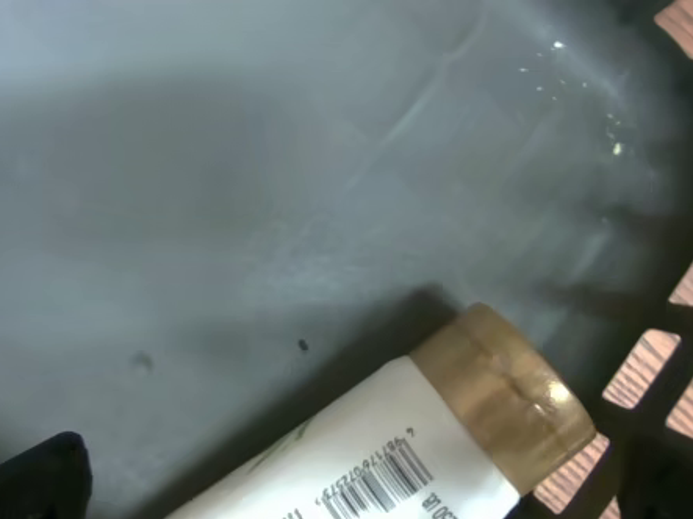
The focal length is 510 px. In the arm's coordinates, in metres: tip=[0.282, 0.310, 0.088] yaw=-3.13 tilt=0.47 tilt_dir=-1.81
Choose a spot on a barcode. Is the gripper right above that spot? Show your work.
Barcode: pixel (393, 476)
Where the gripper would land: (323, 417)
Gap right in the picture ≈ 0.016 m
Gap up in the picture ≈ -0.012 m
Picture right, in the arm's axes = (cos(yaw), sin(yaw)) = (cos(-3.13), sin(-3.13)) = (-1.000, -0.012)
Picture up, in the arm's axes = (-sin(yaw), cos(yaw)) = (0.012, -1.000)
Move = gap right × picture right + gap up × picture up = 0.016 × (-1.000, -0.012) + (-0.012) × (0.012, -1.000) = (-0.016, 0.012) m
Target = tip + move = (0.282, 0.310) + (-0.016, 0.012) = (0.266, 0.322) m
Length of the move = √((-0.016)² + 0.012²) = 0.02000 m
Lined up (within 0.02 m)? 0.02000 ≥ 0.02, so no
